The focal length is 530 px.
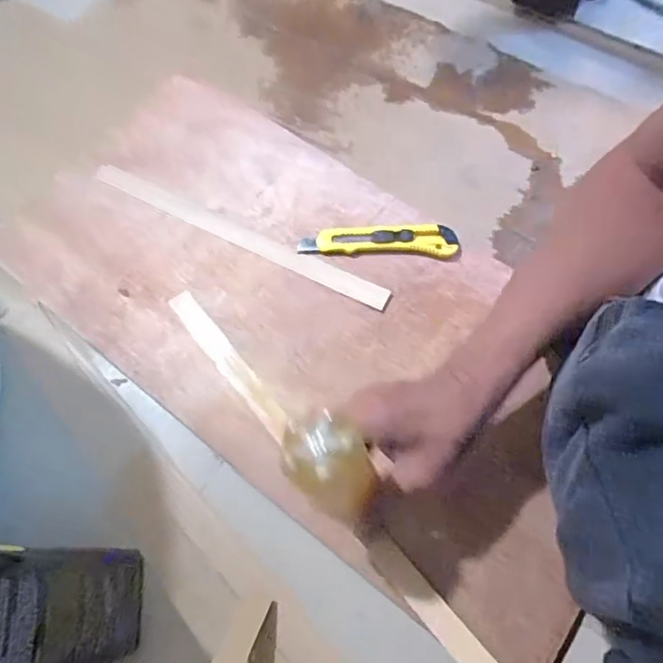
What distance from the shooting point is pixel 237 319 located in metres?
0.532

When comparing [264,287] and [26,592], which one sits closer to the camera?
[26,592]

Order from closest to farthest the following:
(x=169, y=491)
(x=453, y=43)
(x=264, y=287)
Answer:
(x=169, y=491) < (x=264, y=287) < (x=453, y=43)

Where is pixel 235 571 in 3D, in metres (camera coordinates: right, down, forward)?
(-0.084, 0.210, 0.468)

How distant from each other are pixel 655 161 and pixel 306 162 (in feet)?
1.236

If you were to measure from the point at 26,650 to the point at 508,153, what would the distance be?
0.634 m

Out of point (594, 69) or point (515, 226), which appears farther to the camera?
point (594, 69)

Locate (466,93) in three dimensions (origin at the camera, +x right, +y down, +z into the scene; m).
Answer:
(0.167, -0.293, 0.660)

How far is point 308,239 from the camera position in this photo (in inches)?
22.08

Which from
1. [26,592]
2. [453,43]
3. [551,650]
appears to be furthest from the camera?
[453,43]

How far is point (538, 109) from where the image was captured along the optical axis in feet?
2.128

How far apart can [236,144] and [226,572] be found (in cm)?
44.7

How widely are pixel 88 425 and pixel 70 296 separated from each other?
129mm

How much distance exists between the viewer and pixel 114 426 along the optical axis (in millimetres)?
509

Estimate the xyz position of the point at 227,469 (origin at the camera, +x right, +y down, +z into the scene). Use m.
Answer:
(-0.095, 0.126, 0.489)

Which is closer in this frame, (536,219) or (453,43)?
(536,219)

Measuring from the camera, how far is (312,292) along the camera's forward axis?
54.3 cm

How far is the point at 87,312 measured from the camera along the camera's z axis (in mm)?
531

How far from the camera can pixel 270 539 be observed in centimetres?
47.6

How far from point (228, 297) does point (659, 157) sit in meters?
0.383

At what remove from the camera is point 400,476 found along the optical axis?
0.363 meters

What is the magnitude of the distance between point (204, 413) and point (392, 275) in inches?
9.03

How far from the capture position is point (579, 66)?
673mm
